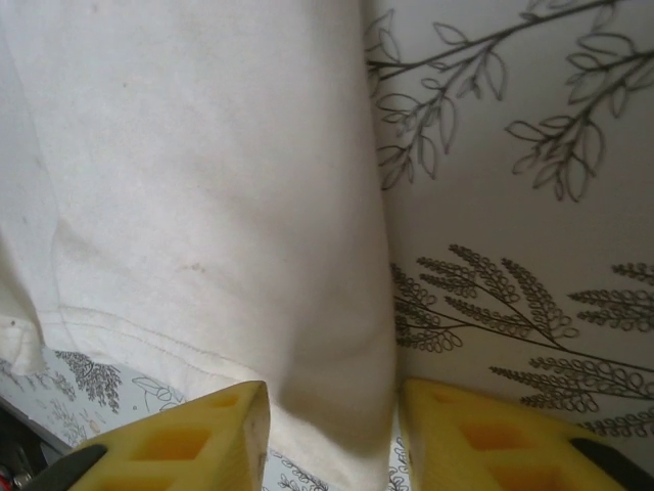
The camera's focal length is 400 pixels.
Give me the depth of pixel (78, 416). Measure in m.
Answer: 0.215 m
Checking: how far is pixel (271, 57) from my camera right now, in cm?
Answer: 7.7 cm
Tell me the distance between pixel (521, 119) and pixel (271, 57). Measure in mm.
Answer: 47 mm
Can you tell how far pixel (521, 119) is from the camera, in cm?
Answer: 6.1 cm
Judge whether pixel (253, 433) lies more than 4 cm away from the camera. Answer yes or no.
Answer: yes
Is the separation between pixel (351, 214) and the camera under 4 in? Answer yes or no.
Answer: yes
